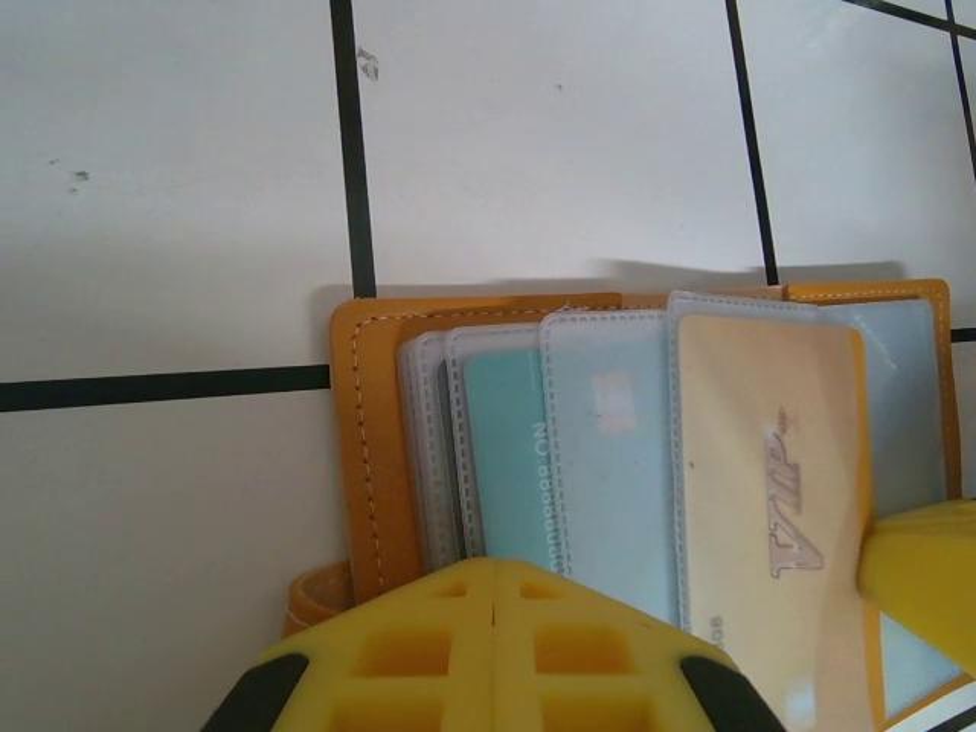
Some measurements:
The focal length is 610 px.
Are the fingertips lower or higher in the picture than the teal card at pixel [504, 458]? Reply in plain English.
In the picture, the fingertips appear lower than the teal card at pixel [504, 458].
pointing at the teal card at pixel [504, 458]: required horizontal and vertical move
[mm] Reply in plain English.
The offset is 2 mm right and 17 mm up.
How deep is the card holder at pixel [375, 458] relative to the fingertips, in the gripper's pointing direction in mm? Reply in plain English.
I'd say 10 mm.
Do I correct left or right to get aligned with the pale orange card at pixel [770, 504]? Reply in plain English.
From what I can see, right.
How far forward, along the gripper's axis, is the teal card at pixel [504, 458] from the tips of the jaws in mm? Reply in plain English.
Around 11 mm forward.
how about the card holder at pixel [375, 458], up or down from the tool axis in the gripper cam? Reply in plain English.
The gripper should go up.
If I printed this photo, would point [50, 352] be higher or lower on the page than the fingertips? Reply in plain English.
In the photo, point [50, 352] appears higher than the fingertips.
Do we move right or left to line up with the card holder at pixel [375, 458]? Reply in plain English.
I'd say left.
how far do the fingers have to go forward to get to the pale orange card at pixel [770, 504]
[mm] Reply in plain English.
25 mm forward.
